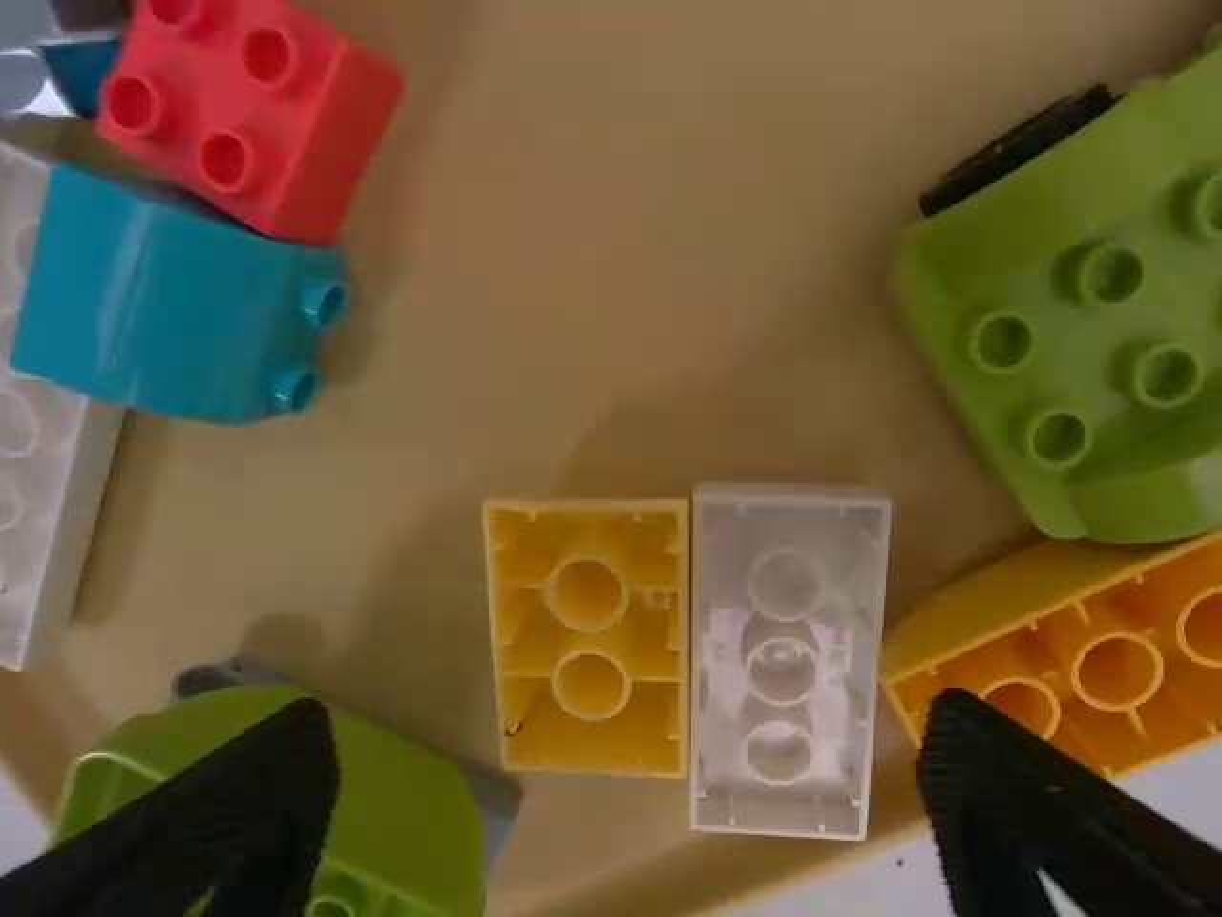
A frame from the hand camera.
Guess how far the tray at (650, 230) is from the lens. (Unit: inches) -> Approximately 5.1 in.
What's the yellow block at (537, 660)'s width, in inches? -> Approximately 1.3 in.
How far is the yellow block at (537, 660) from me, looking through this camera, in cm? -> Approximately 12.7 cm.
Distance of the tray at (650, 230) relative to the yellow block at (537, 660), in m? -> Approximately 0.076 m.
